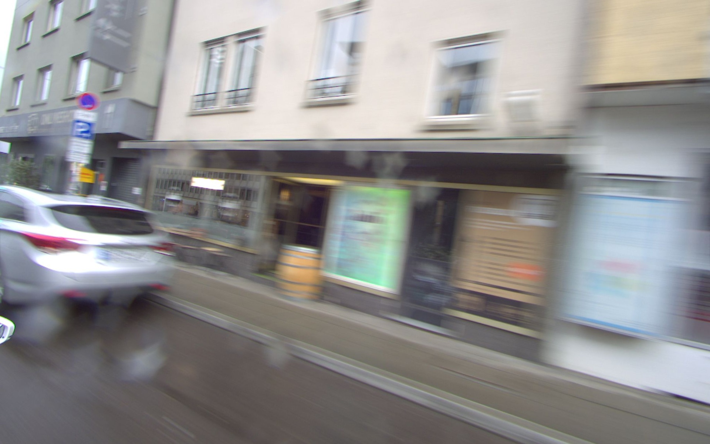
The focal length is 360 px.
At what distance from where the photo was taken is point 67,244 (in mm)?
4084

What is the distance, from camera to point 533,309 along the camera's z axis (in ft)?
16.0

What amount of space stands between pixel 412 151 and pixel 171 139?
8.24 metres

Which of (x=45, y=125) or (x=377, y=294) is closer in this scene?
(x=377, y=294)

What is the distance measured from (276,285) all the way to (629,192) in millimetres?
6046

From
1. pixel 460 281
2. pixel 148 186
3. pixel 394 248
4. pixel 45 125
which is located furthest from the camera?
pixel 45 125

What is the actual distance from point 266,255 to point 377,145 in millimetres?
3964

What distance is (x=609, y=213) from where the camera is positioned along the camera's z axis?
176 inches

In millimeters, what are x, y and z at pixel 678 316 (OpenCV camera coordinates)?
(4169, 1050, 4723)

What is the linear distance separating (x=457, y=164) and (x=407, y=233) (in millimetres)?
1395

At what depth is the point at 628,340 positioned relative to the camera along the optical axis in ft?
14.6

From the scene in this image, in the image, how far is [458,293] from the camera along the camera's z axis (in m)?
5.47

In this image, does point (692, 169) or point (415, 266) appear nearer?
point (692, 169)

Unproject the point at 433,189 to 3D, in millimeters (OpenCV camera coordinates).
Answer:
(1282, -680, 6054)

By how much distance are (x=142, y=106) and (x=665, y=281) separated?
1267 cm

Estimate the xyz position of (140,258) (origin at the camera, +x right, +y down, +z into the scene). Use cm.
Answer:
(-275, 32, 463)

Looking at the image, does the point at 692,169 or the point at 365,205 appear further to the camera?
the point at 365,205

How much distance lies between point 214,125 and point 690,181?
944 cm

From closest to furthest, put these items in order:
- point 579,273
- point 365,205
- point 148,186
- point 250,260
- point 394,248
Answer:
point 579,273
point 394,248
point 365,205
point 250,260
point 148,186

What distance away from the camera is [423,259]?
269 inches

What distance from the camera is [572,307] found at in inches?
187

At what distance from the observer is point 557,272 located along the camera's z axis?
474 centimetres

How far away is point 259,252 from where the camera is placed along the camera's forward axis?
809cm
